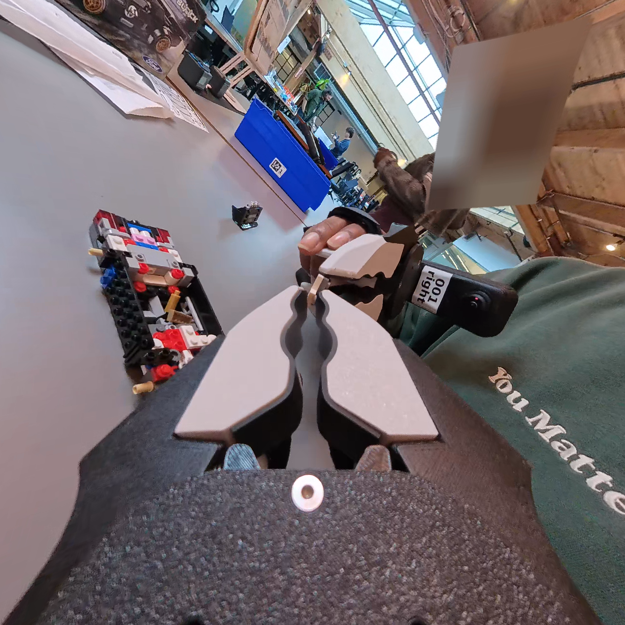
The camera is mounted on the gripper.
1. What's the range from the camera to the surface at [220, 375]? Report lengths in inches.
approximately 3.1 inches
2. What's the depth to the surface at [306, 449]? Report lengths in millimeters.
approximately 220 millimeters
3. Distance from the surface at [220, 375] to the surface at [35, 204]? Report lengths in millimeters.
approximately 196 millimeters
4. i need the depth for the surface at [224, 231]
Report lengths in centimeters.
approximately 33.9 centimeters
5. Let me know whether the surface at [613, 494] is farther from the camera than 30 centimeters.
no
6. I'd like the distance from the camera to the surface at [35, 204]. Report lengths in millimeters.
approximately 168 millimeters
